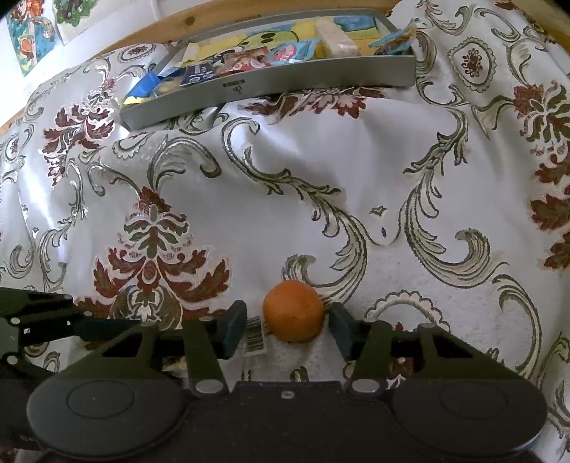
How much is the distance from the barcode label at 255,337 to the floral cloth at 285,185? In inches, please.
4.5
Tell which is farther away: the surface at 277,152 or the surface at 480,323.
surface at 277,152
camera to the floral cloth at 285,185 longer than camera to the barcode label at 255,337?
yes
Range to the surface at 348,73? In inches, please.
8.3
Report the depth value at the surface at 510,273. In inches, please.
5.0
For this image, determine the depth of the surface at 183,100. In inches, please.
9.9
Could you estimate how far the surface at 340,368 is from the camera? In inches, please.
5.2
